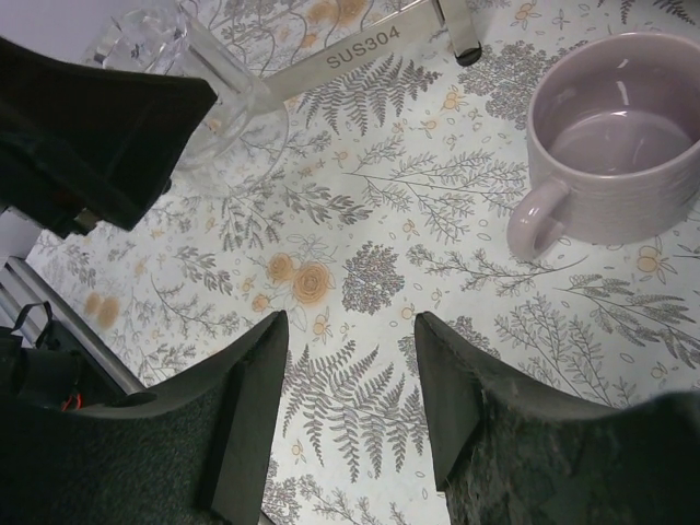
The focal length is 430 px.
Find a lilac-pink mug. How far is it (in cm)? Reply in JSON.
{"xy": [614, 117], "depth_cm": 29.0}
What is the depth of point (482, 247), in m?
0.323
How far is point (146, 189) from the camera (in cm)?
18.9
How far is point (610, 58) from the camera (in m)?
0.241
